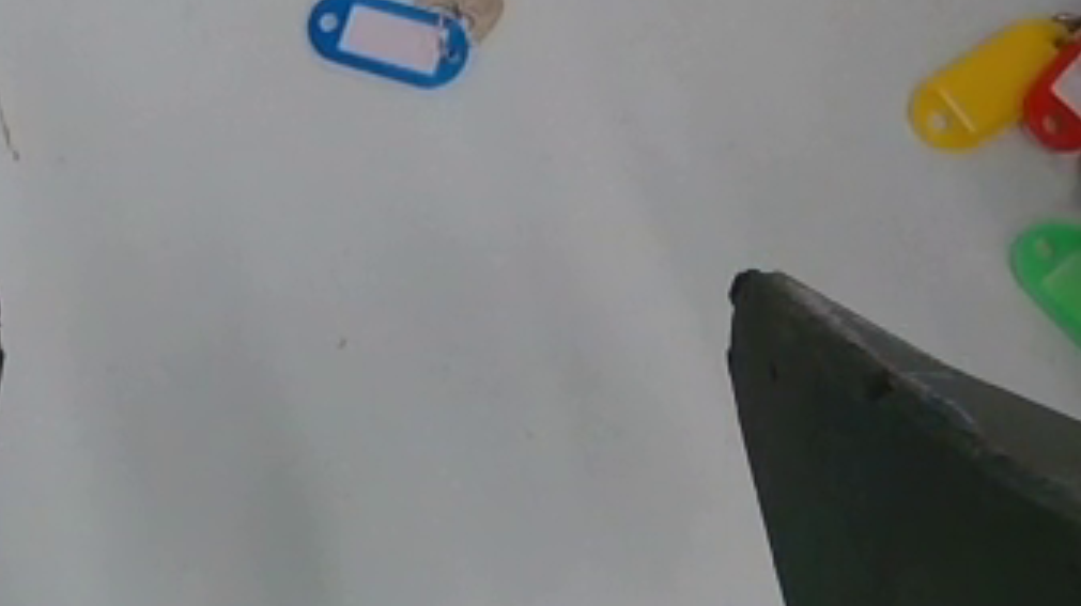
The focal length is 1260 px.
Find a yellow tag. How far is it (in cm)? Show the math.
Position in the image: (973, 97)
Edge pixels: (917, 134), (1066, 39)
Apparent span = √((1066 − 917)² + (134 − 39)²) = 177 px
Real span ≈ 4.8 cm
Depth = focal length × real span / apparent span = 1260 × 4.8 / 177 = 34.2 cm
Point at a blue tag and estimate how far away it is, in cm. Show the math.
Position in the image: (408, 43)
Edge pixels: (308, 21), (468, 58)
Apparent span = √((468 − 308)² + (58 − 21)²) = 164 px
Real span ≈ 4.9 cm
Depth = focal length × real span / apparent span = 1260 × 4.9 / 164 = 37.6 cm
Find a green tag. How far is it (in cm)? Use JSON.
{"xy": [1063, 267], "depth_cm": 32.4}
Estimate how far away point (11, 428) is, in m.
0.35
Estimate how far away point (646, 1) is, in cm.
36.1
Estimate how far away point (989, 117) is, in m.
0.34
